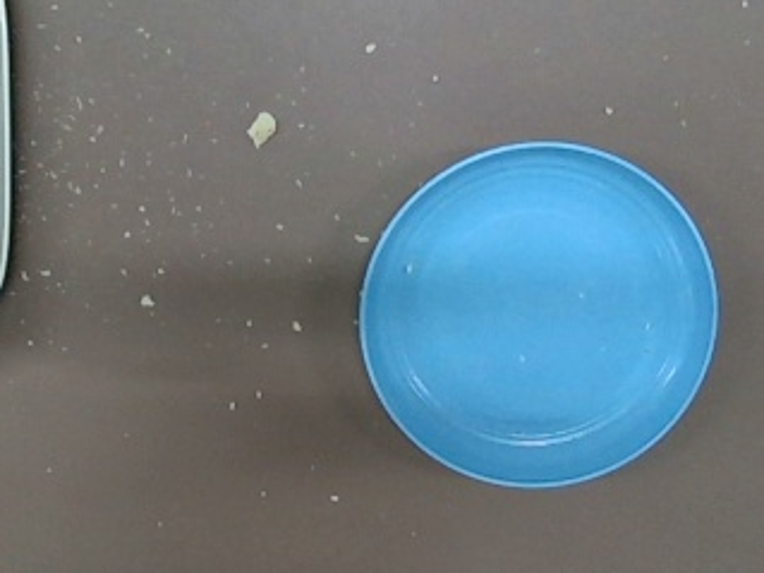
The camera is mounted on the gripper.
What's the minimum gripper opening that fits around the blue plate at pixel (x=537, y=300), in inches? roughly 7.8 in
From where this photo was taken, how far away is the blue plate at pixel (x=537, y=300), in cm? roughly 53.2 cm
